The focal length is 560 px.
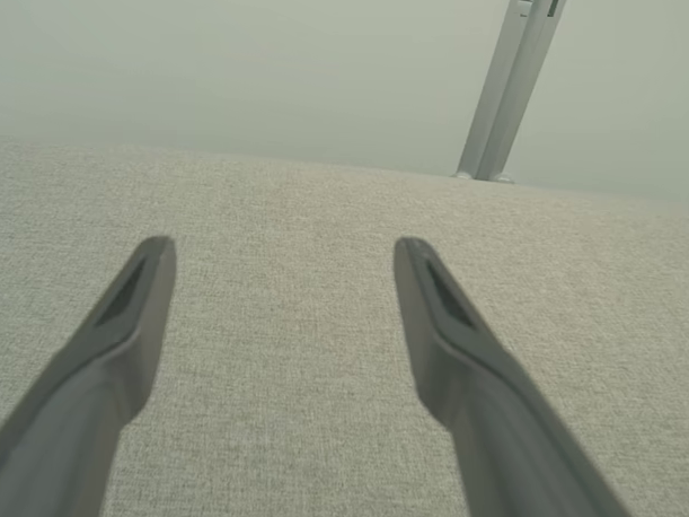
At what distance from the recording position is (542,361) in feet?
0.989

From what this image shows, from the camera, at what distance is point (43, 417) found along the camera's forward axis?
66mm

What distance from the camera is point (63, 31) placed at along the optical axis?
0.642 metres

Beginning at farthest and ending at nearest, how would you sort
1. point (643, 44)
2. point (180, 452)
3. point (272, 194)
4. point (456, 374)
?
point (643, 44)
point (272, 194)
point (180, 452)
point (456, 374)

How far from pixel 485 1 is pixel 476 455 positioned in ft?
2.385

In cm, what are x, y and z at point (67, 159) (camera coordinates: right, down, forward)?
(-21.8, -7.8, 40.5)

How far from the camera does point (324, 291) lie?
313 mm

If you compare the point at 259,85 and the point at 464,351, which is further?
the point at 259,85

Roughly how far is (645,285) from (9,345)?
37.6 cm

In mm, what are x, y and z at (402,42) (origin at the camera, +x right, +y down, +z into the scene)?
(74, -280, 708)

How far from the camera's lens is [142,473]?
0.209m

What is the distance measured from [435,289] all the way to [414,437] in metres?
0.172

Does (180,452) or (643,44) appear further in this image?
(643,44)

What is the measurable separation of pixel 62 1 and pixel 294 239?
0.519m

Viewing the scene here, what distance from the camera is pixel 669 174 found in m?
0.874

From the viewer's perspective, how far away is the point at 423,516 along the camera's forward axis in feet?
0.726

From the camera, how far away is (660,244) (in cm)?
44.3

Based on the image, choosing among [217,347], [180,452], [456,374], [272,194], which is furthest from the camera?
[272,194]

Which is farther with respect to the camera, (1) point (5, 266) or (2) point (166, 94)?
(2) point (166, 94)

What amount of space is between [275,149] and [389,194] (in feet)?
1.215

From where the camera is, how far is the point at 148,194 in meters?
0.371

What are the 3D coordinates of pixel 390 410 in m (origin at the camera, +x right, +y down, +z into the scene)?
(0.020, 0.068, 0.257)

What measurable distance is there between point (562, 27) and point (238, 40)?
0.416 meters
